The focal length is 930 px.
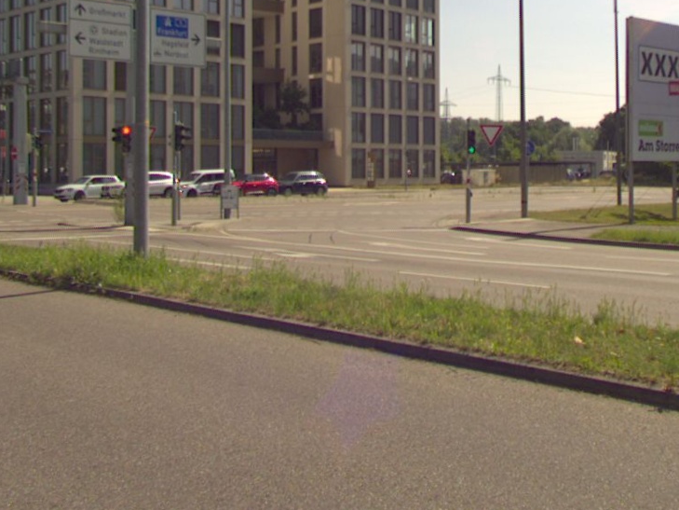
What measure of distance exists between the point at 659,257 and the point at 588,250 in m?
2.47

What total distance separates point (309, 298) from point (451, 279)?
5007 mm

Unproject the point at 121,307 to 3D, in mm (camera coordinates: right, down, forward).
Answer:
(-2348, 531, 10375)

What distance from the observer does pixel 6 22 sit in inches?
3091

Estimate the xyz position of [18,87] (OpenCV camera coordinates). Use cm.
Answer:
(-1501, -769, 4402)

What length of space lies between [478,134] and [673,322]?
22.0 m

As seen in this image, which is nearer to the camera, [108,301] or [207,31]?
[108,301]

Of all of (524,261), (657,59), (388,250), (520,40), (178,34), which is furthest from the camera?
(520,40)

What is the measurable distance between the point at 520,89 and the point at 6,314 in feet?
81.8

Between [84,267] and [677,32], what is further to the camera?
[677,32]

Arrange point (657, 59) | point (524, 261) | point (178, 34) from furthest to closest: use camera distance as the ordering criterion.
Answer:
point (178, 34) > point (657, 59) > point (524, 261)

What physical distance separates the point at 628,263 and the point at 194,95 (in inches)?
2568

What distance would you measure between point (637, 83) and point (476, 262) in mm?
12212

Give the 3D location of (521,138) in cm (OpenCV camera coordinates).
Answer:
(646, -401, 3239)

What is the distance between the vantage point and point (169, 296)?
33.3ft

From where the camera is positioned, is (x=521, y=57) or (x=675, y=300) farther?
(x=521, y=57)

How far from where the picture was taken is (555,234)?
82.7ft

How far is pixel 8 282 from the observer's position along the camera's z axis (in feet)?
42.8

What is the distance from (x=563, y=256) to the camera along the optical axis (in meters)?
19.2

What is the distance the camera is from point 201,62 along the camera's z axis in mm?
30409

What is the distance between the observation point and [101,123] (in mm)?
73352

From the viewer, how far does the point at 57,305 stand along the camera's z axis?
1073cm

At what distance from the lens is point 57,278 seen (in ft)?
40.3
